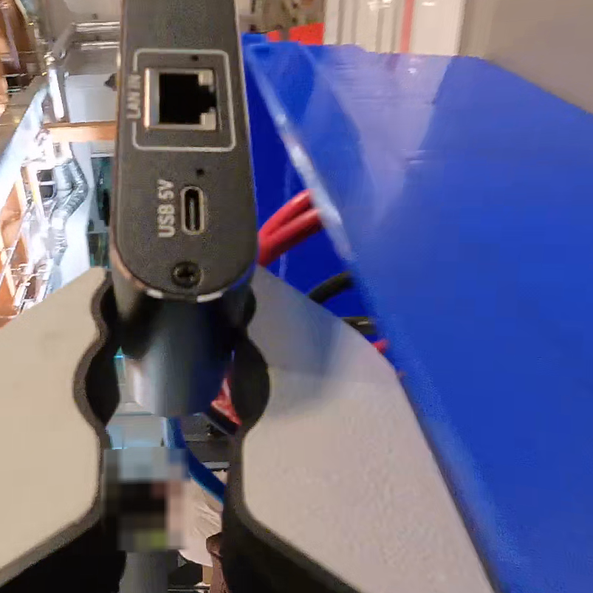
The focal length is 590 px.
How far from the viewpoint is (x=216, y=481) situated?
22.0cm

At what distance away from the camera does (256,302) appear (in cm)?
11.3

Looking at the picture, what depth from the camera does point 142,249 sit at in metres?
0.08

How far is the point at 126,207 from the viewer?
84 mm
